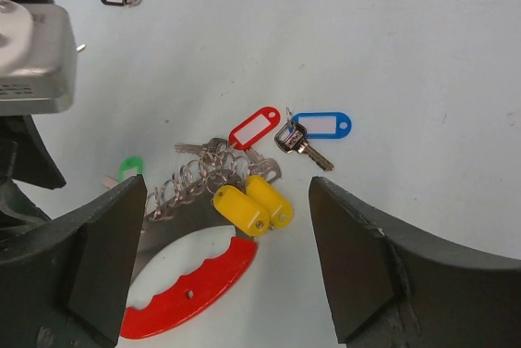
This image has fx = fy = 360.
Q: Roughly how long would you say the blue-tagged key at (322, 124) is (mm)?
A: 37 mm.
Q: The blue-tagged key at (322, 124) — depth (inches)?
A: 11.2 in.
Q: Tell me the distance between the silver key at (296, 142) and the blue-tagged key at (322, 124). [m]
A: 0.026 m.
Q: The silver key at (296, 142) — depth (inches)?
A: 11.2 in.
